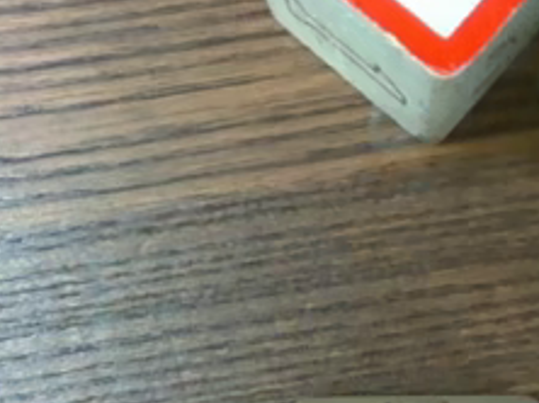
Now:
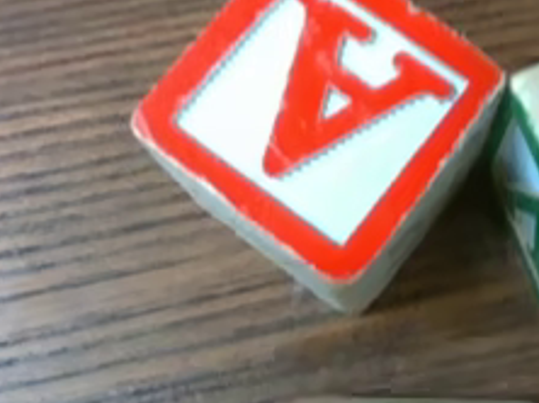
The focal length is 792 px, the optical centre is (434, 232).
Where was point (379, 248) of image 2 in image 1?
[485, 44]
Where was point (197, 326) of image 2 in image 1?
[271, 145]
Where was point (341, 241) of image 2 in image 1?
[446, 33]
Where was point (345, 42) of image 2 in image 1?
out of view
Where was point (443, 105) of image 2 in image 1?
out of view
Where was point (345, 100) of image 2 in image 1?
out of view
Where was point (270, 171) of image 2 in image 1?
out of view
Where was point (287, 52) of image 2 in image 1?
out of view
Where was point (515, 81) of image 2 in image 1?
out of view
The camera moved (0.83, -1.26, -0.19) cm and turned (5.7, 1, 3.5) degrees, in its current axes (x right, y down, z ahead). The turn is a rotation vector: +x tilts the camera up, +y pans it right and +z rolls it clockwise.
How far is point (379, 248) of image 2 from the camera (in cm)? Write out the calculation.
In image 1: (485, 44)
Lens distortion: small
Without the rotation = (485, 44) rotated by (-5.7, -1, -3.5) degrees = (461, 123)
Shift in y = 123 - 248 = -125 px
Pixels from centre = 123 - 232 = -109 px
Depth = (focal length · move down - pixels from centre · move ahead) / shift = (792 · (-1.26) - (-109) · (-0.19)) / (-125) = (-997.92 - 20.71) / (-125) = -1018.63 / (-125) = 8.1 cm
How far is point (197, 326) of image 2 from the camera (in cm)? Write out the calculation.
In image 1: (271, 145)
Lens distortion: small
Without the rotation = (271, 145) rotated by (-5.7, -1, -3.5) degrees = (255, 234)
Shift in y = 234 - 326 = -92 px
Pixels from centre = 234 - 232 = 2 px
Depth = (focal length · move down - pixels from centre · move ahead) / shift = (792 · (-1.26) - 2 · (-0.19)) / (-92) = (-997.92 - (-0.38)) / (-92) = -997.54 / (-92) = 10.8 cm
